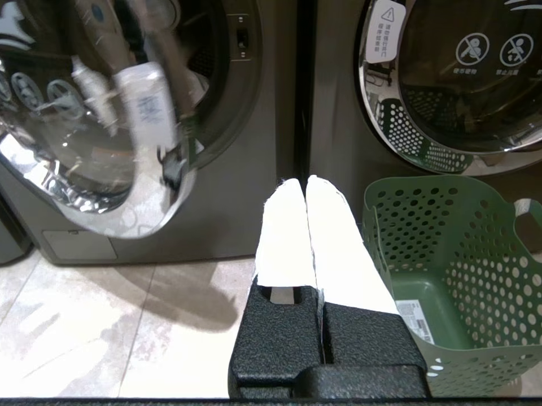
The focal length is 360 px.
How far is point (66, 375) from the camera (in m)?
0.77
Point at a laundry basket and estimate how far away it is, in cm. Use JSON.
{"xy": [489, 306], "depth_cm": 72.9}
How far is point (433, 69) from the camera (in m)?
0.63
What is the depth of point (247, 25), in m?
0.64
